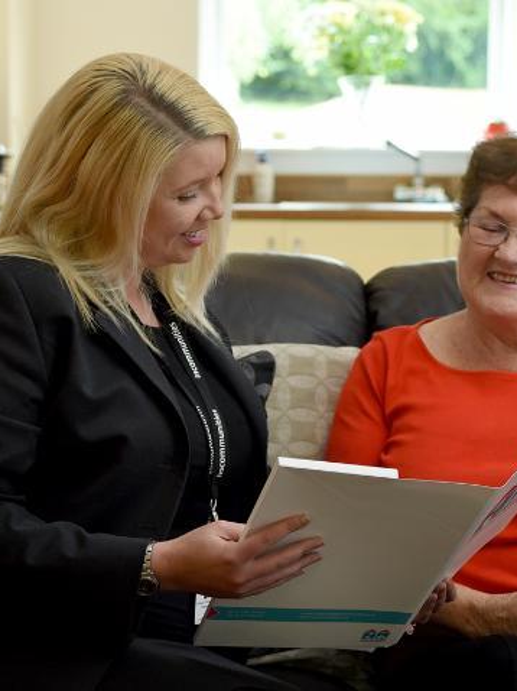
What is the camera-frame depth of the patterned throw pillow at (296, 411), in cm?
212.1
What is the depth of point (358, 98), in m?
6.219
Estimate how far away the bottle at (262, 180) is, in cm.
599.2
